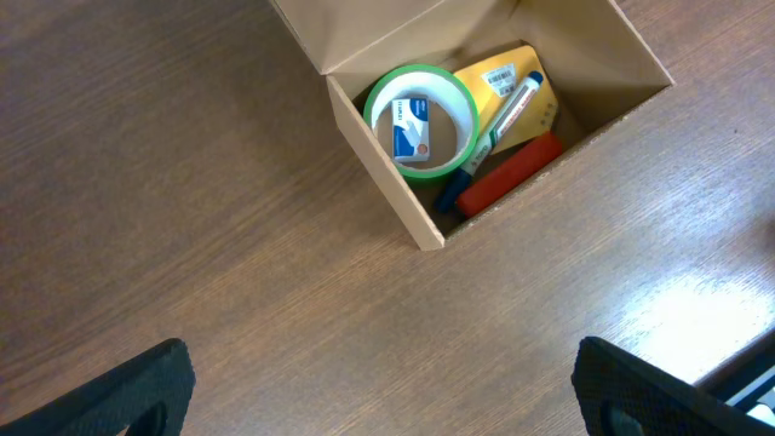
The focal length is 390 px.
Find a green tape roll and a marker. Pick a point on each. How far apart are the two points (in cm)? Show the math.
Green tape roll: pixel (420, 79), depth ≈ 31.4 cm
Marker: pixel (512, 109), depth ≈ 33.4 cm
Offset across the image ≈ 8.2 cm
Depth offset = 33.4 - 31.4 = 2.0 cm
Straight-line distance = √(offset across the image² + depth offset²) = √(8.2² + 2.0²) = 8.4 cm
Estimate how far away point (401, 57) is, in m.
0.293
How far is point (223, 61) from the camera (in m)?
0.354
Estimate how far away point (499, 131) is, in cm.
33.0
